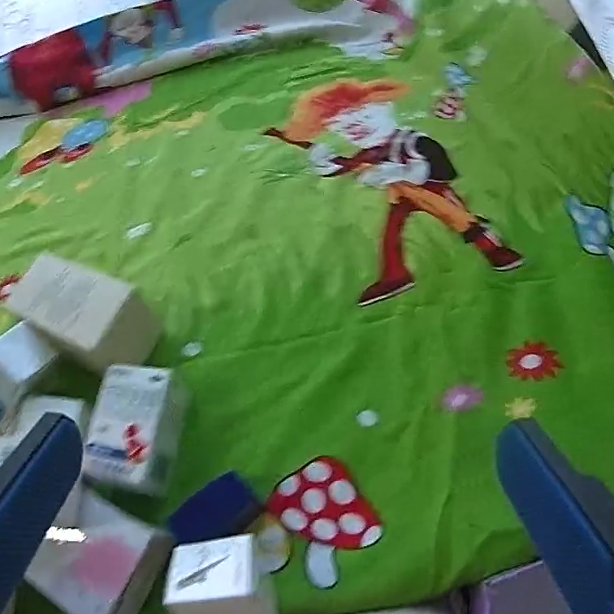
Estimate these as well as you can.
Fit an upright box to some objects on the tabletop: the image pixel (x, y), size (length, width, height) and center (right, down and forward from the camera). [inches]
1. white box: [136, 420], [2.7, 1.8, 1.5], [-3.7, 3.0, 10.6] in
2. white box: [98, 318], [3.8, 2.1, 2.1], [-5.7, 0.5, 12.2] in

